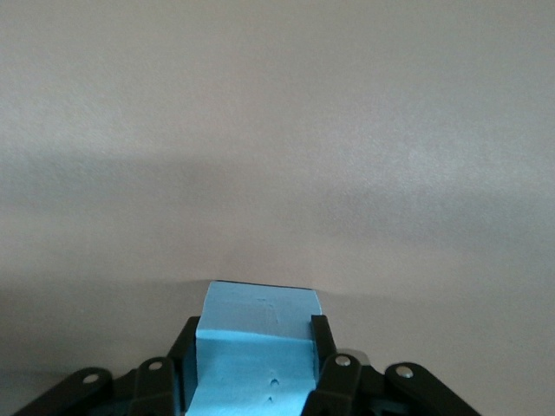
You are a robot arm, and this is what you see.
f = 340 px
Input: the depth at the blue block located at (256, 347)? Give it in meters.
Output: The camera is 0.13 m from the blue block located at (256, 347).
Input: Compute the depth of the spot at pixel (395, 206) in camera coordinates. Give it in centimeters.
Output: Depth: 20 cm.
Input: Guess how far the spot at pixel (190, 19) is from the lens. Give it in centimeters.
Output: Estimated at 18 cm.
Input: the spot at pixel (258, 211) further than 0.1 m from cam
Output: Yep.
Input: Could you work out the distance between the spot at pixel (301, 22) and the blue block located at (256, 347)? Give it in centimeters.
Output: Looks like 17 cm.
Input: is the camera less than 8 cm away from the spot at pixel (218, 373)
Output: Nope.
